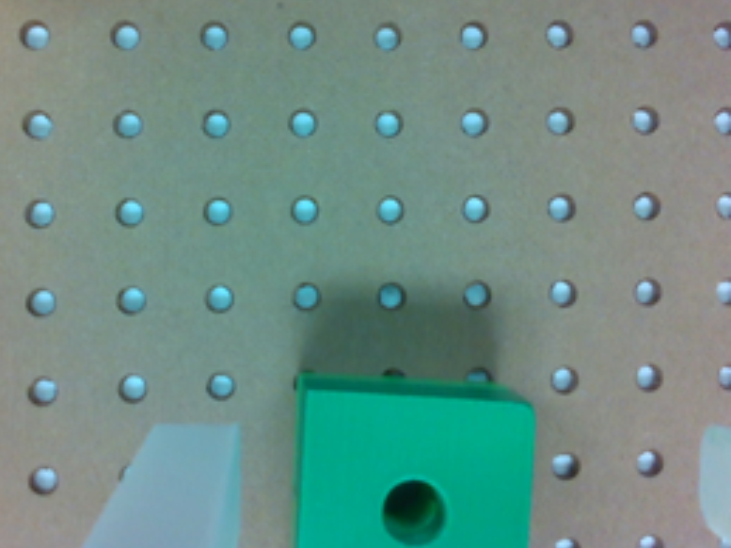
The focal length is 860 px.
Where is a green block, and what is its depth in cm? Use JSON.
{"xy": [416, 470], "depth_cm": 21.5}
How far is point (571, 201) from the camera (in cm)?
24.9
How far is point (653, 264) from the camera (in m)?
0.250
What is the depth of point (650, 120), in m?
0.253
